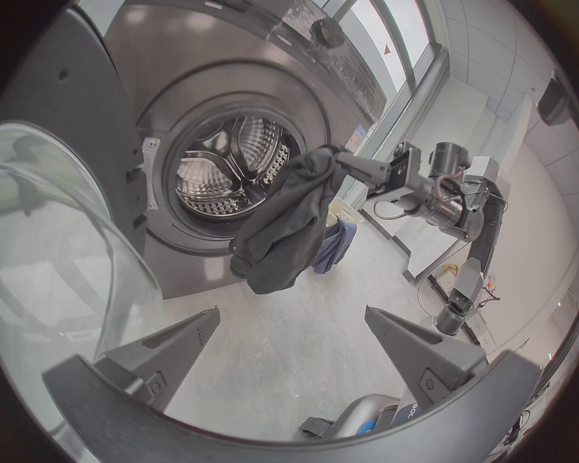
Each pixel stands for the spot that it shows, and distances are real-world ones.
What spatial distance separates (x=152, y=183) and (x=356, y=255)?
146.9 centimetres

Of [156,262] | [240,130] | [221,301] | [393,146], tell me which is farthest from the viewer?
[393,146]

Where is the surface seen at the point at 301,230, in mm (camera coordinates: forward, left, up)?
(202, -16, 1)

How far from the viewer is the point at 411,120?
1.309m

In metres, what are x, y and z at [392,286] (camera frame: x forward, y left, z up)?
(1.263, -0.973, -0.522)

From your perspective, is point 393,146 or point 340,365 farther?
point 393,146

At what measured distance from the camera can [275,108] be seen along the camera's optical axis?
0.232 metres

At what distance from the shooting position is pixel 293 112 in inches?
10.12

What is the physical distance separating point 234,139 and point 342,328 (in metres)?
0.966

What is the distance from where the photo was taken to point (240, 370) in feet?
1.296

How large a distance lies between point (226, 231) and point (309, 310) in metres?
0.560

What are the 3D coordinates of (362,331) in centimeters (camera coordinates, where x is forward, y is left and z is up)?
(73.5, -41.6, -56.6)

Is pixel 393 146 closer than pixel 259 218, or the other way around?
pixel 259 218

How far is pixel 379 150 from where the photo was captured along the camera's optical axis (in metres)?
1.648

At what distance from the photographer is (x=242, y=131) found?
18.92 inches

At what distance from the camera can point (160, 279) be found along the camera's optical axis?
35.7 centimetres

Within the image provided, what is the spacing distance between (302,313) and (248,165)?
2.277 ft

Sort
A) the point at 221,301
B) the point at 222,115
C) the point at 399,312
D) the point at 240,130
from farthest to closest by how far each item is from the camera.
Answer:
1. the point at 399,312
2. the point at 221,301
3. the point at 240,130
4. the point at 222,115

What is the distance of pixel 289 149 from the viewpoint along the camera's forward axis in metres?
0.366

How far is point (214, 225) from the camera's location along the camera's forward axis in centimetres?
39.2

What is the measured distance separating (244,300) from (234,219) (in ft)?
1.176

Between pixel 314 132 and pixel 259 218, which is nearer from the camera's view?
pixel 259 218

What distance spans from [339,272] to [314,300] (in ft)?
1.205
